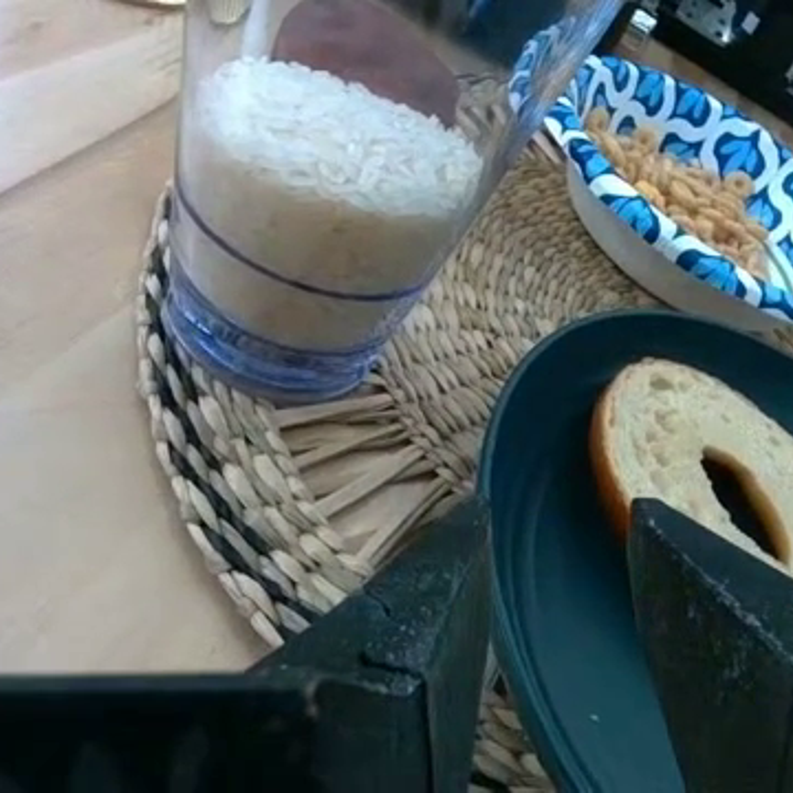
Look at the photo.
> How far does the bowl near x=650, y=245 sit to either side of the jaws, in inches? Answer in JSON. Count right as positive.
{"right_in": 1.8}
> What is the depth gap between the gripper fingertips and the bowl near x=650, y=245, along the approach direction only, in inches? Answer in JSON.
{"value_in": 6.8}
